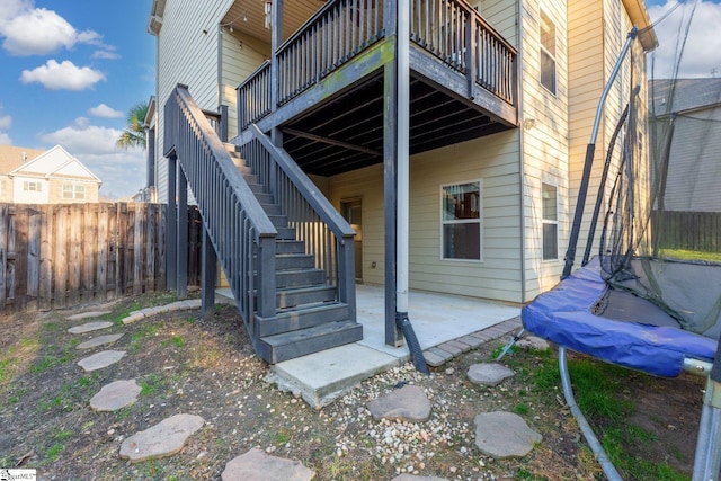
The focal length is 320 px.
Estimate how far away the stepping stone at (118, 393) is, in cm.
230.5
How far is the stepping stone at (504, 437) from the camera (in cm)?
181.5
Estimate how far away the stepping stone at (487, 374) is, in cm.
250.4
